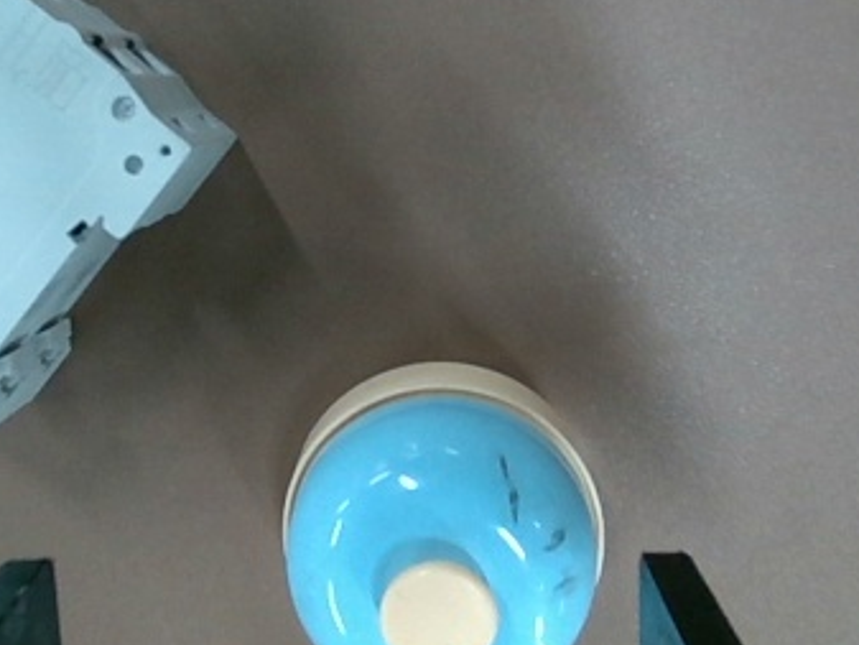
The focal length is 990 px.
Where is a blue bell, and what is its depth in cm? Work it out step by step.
Location: (442, 567)
Edge pixels: (286, 539), (602, 539)
Size in pixels = 602 − 286 = 316 px
Actual size ≈ 5.7 cm
Depth = focal length × actual size / size in pixels = 990 × 5.7 / 316 = 17.9 cm
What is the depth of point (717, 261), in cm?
19.5
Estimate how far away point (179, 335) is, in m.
0.20
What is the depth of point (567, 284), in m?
0.20
